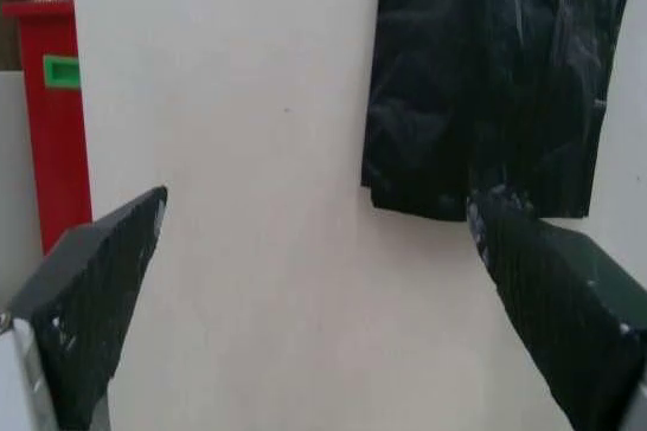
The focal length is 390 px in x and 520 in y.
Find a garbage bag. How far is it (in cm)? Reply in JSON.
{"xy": [501, 6], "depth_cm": 42.5}
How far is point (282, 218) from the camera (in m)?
0.547
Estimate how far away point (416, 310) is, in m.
0.575
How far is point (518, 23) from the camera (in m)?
0.430
